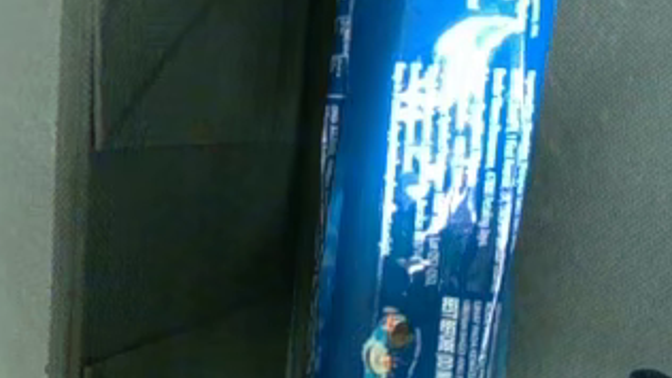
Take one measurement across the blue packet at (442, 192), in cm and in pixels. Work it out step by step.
Real size ~ 4.0 cm
Endpoints: (322, 185), (522, 197)
Apparent size = sqrt((522 - 322)**2 + (197 - 185)**2) = 200 px
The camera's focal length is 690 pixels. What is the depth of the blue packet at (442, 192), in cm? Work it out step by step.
Distance = focal length * real size / apparent size = 690 * 4.0 / 200 = 13.8 cm
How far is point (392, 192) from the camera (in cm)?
13.6
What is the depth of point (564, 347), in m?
0.158
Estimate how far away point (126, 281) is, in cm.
13.3
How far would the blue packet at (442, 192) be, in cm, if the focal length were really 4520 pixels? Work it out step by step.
Distance = focal length * real size / apparent size = 4520 * 4.0 / 200 = 90.4 cm
